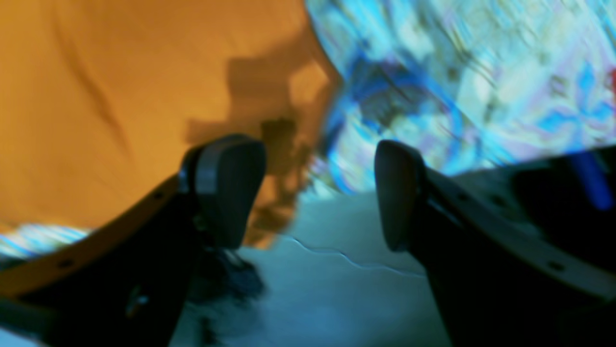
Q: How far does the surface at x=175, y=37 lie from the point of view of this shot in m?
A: 0.135 m.
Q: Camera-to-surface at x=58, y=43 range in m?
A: 0.132 m.
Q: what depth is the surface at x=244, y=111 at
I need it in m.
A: 0.155 m.
